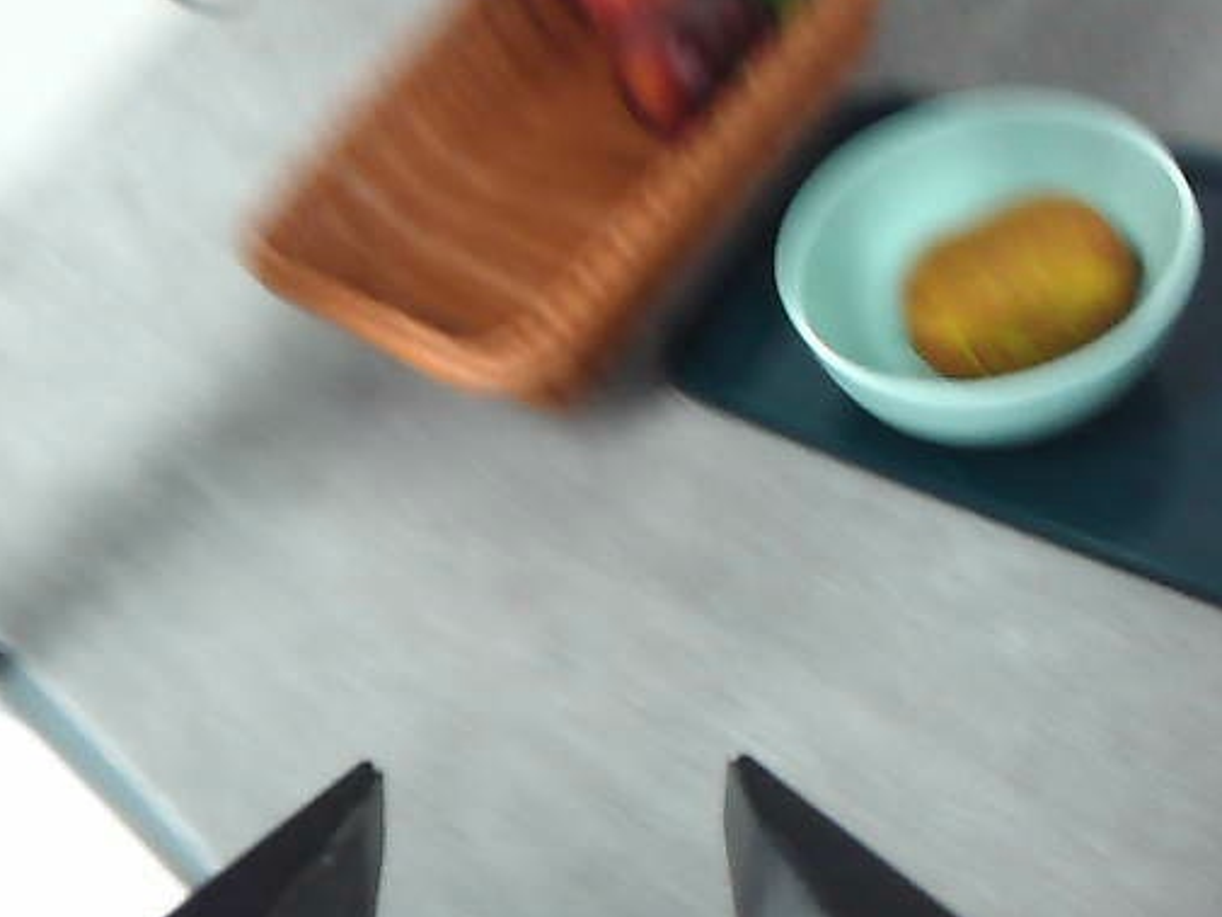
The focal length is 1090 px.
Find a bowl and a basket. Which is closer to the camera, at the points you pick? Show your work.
Bowl: pixel (952, 160), depth ≈ 37.8 cm
Basket: pixel (490, 223), depth ≈ 51.1 cm
Depths: 37.8 < 51.1
Closer to the camera: bowl
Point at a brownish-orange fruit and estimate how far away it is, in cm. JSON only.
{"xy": [1010, 293], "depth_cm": 34.1}
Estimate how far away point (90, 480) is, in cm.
53.8
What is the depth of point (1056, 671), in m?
0.33
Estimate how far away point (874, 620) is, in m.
0.35
